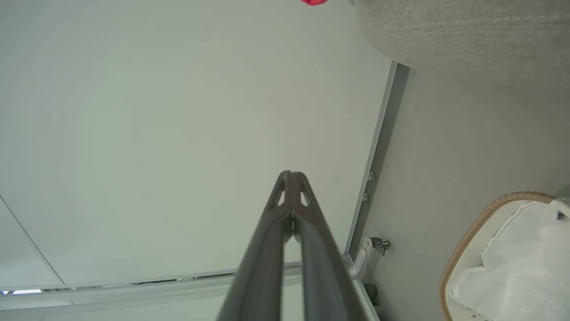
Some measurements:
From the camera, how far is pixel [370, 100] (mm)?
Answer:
611 mm
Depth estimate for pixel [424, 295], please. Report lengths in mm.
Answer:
613 mm
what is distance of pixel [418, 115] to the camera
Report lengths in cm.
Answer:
61.7 cm
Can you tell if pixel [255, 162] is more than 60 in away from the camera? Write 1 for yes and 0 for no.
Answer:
0
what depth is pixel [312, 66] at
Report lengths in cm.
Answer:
54.9 cm
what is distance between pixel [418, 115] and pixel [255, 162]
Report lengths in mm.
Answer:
496 mm
